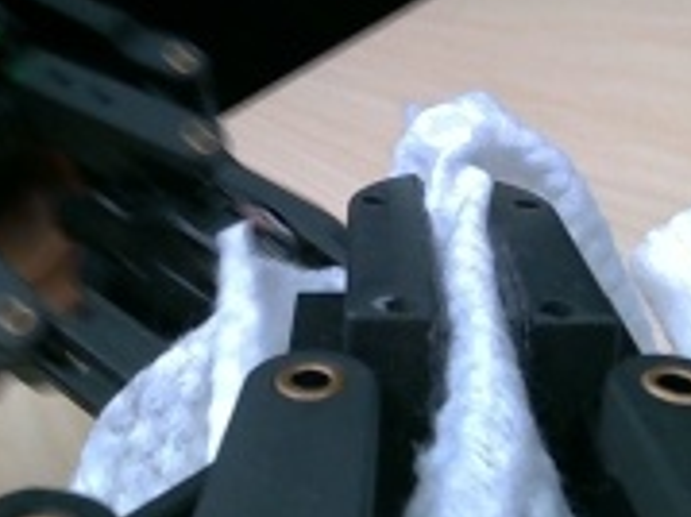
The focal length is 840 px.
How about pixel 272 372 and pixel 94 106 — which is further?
pixel 94 106

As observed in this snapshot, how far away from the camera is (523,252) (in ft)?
0.295

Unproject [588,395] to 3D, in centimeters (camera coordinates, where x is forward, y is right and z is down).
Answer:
(7.9, 2.3, 1.3)

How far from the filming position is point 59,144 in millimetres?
177

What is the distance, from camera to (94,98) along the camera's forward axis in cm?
16.6

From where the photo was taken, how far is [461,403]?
80 mm

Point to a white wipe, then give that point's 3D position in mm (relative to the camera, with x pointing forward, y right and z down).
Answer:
(488, 495), at (72, 12, 20)

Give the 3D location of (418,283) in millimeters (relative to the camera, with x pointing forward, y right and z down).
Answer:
(82, 7, 2)

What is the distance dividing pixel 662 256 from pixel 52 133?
0.127 m

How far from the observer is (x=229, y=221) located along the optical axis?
0.160 meters

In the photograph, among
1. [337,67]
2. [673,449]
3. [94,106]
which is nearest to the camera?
[673,449]

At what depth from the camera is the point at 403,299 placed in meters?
0.079

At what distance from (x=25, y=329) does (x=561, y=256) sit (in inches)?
3.57

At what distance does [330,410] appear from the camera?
0.219ft

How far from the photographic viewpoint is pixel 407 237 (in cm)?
9.1

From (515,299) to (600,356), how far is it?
1.1cm

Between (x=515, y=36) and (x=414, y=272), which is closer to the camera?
(x=414, y=272)
